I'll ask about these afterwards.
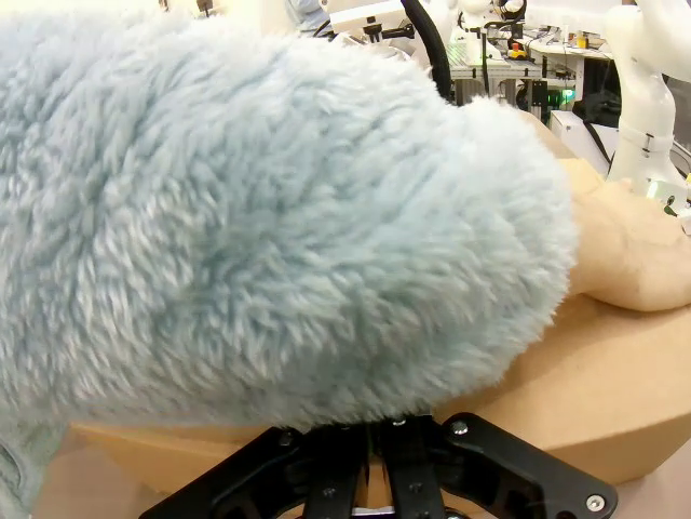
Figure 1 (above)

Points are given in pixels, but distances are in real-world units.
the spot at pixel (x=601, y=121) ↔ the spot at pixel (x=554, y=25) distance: 615 mm
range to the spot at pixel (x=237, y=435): 156 mm
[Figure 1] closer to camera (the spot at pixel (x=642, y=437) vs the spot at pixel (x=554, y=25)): the spot at pixel (x=642, y=437)
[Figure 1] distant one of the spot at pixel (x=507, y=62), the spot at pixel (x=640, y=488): the spot at pixel (x=507, y=62)
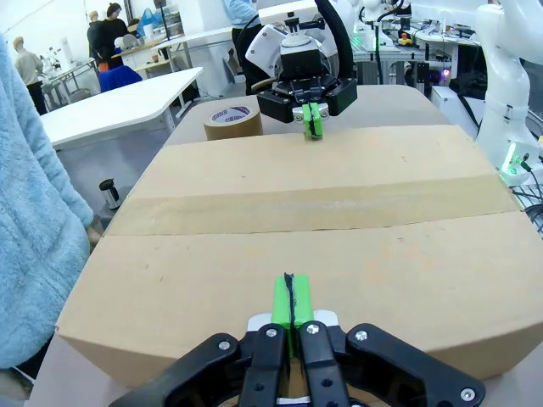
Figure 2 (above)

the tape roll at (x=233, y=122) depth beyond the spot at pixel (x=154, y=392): 446 mm
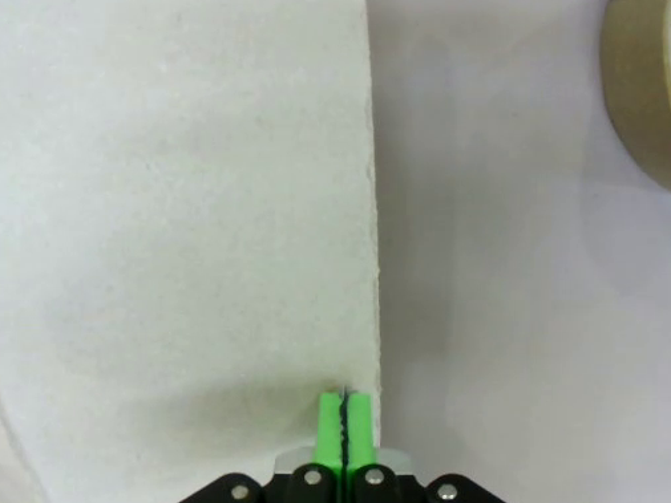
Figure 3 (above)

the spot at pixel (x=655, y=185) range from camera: 172 mm
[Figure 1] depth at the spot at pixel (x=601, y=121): 1638 mm
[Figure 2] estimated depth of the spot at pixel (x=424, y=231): 178 mm
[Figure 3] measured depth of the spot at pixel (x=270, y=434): 132 mm
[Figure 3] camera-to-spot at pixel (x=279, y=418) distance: 131 mm
